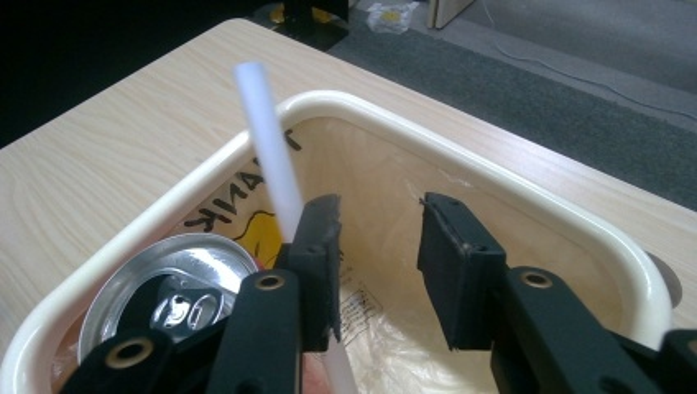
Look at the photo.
Find the distance between the point at (x=369, y=365) and the camera.

~22.5 centimeters

Say the depth of the point at (x=421, y=286).

~22.2 centimeters

How far is the point at (x=309, y=41) from me, looking through this camera?

~151.3 centimeters

Depth reading at the point at (x=490, y=201)?

~14.0 centimeters

